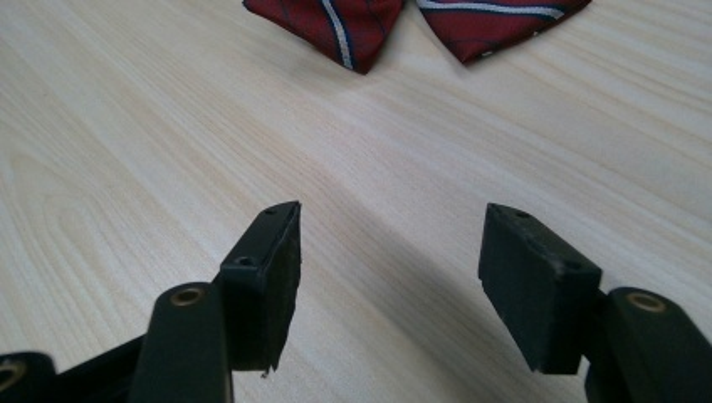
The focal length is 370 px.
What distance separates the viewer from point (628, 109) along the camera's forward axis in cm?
14.0

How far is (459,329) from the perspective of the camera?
12.5 centimetres

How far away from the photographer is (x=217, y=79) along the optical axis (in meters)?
0.183

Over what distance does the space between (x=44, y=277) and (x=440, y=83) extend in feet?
0.643

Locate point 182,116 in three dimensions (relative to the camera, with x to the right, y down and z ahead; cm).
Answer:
(-8.5, -4.2, 17.9)

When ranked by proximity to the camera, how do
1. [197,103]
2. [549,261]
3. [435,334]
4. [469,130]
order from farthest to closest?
[197,103], [469,130], [435,334], [549,261]

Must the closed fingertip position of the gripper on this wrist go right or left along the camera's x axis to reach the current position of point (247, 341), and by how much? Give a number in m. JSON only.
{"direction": "left", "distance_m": 0.030}

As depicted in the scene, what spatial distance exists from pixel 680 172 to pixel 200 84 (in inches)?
8.18

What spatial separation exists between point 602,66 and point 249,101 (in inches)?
6.07

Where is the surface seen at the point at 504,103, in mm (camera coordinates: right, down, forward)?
(62, -40, 150)

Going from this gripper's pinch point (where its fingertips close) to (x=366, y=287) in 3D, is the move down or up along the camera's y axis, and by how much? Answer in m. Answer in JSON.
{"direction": "down", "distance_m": 0.026}

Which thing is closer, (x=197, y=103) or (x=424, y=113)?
(x=424, y=113)

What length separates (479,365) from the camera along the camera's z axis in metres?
0.120

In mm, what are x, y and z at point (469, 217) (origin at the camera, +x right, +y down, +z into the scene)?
(43, 6, 137)

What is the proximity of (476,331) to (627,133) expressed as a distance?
9.4 centimetres

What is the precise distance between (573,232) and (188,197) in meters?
0.156

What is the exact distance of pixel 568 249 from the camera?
0.239 ft

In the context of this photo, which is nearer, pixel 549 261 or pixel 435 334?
pixel 549 261

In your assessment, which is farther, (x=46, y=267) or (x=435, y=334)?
(x=46, y=267)

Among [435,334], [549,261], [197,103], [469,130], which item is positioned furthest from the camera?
[197,103]

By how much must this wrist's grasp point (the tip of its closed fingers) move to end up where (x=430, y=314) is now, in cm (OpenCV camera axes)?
(1.8, 3.3, 1.6)

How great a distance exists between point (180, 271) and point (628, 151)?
0.595 feet

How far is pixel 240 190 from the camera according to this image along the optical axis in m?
0.159

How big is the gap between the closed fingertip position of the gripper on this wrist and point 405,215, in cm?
3.1

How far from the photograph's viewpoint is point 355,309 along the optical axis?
0.438 ft

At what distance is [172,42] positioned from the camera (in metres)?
0.198

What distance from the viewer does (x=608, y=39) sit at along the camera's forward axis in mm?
151
